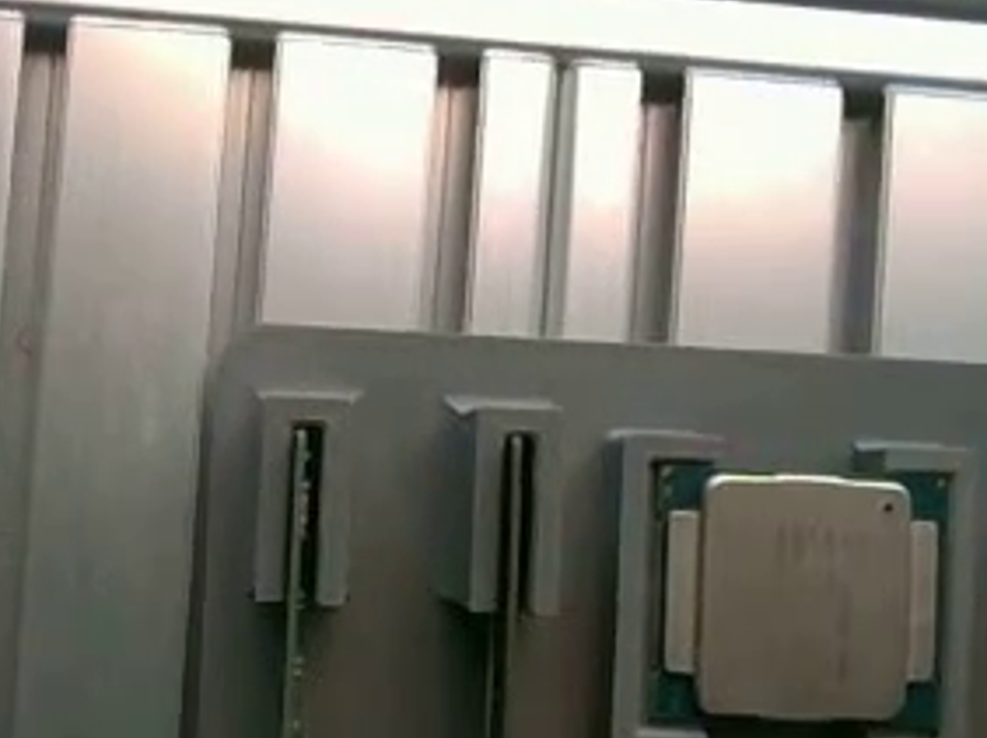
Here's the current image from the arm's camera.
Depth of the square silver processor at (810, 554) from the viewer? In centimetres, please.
24.3cm.
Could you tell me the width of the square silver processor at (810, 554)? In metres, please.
0.037m.
